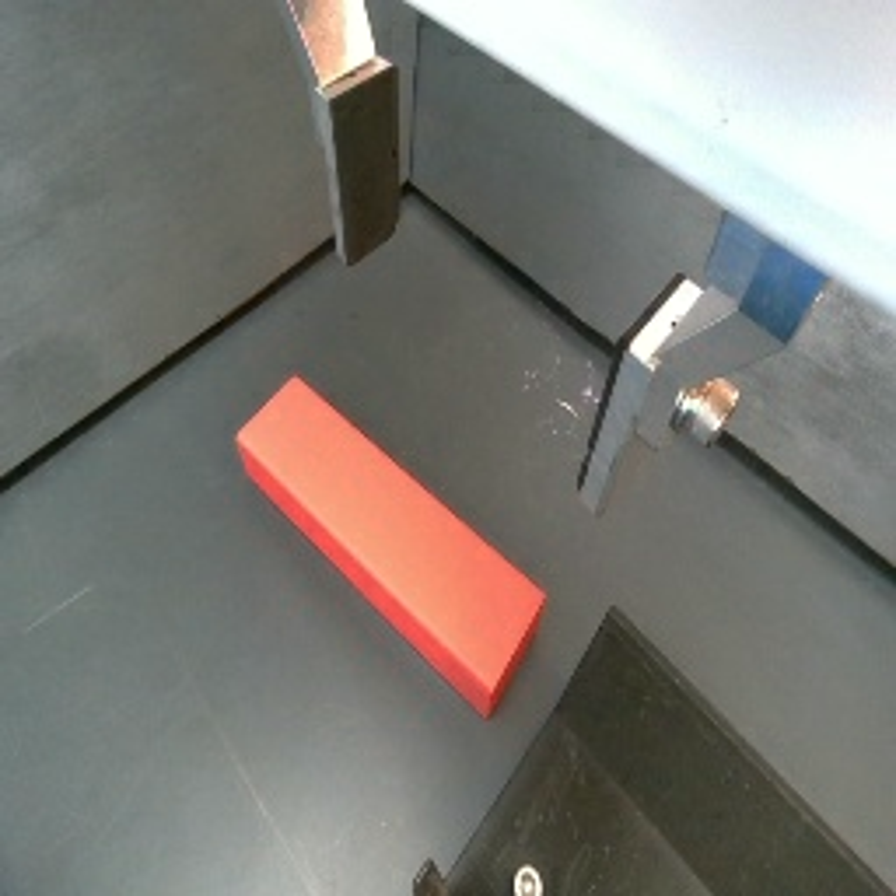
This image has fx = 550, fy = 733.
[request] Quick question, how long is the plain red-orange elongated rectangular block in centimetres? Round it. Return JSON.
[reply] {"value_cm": 15}
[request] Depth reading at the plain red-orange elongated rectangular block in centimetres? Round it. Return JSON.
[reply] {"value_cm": 23}
